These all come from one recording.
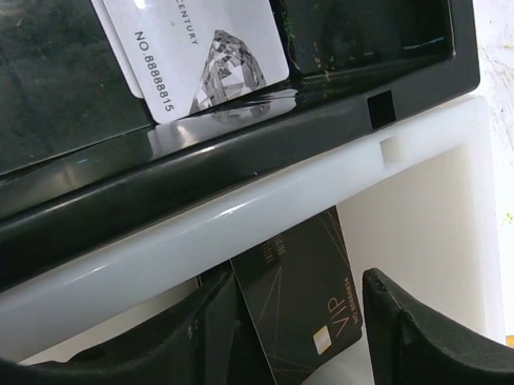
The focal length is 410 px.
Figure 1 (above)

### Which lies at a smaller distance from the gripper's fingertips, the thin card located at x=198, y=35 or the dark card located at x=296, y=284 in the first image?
The dark card.

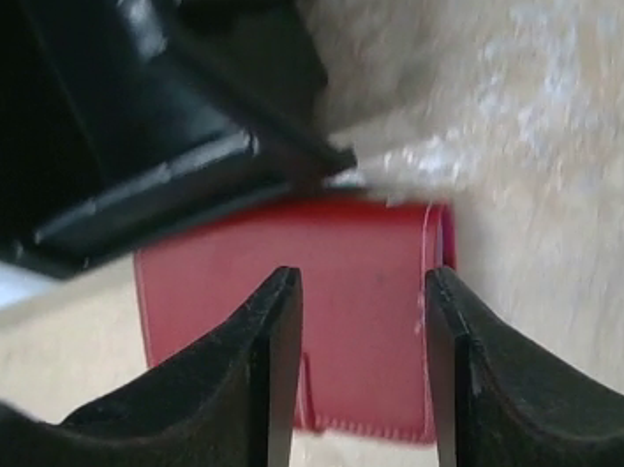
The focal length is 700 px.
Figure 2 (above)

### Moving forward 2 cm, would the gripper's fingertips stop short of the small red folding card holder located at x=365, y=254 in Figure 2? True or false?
True.

